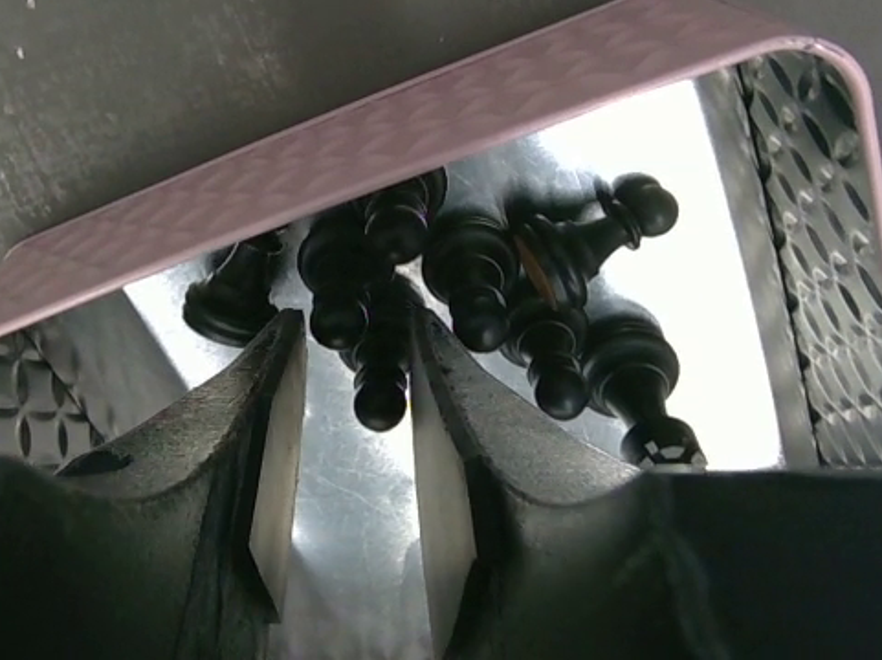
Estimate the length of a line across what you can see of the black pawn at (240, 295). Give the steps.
Physical size: about 2.1 cm
Endpoints: (199, 333), (274, 265)
Size in the image = sqrt((274 - 199)^2 + (333 - 265)^2) = 101 px
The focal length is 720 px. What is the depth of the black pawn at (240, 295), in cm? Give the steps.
Distance = focal length * physical size / size in the image = 720 * 2.1 / 101 = 15.0 cm
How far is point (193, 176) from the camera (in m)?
0.152
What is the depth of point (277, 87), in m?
0.151
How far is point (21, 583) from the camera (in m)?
0.033
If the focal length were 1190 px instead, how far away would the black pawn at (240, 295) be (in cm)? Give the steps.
Distance = focal length * physical size / size in the image = 1190 * 2.1 / 101 = 24.7 cm
